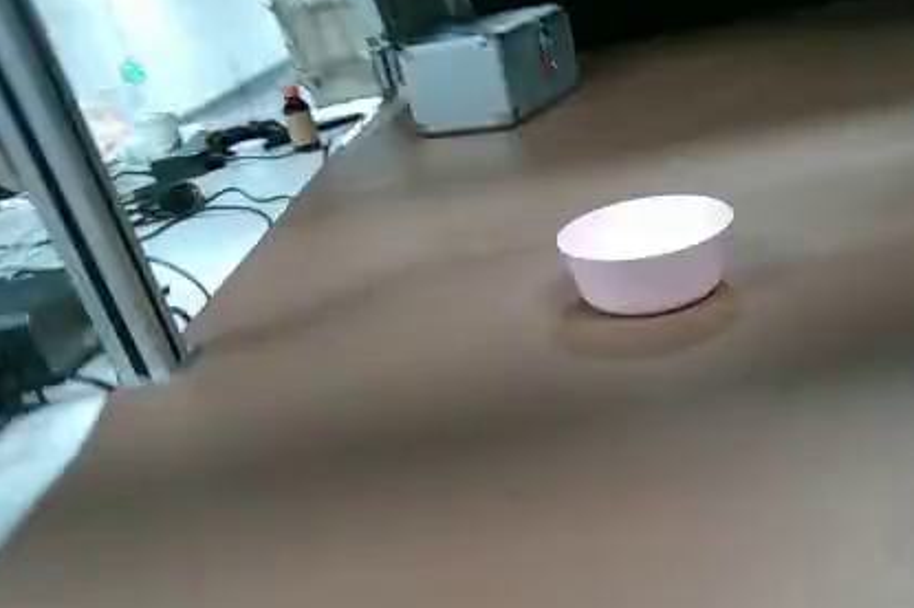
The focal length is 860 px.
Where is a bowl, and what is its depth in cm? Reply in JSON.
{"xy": [657, 265], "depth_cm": 53.6}
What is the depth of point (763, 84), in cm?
109.7
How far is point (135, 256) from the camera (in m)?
0.593
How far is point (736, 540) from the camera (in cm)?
36.1
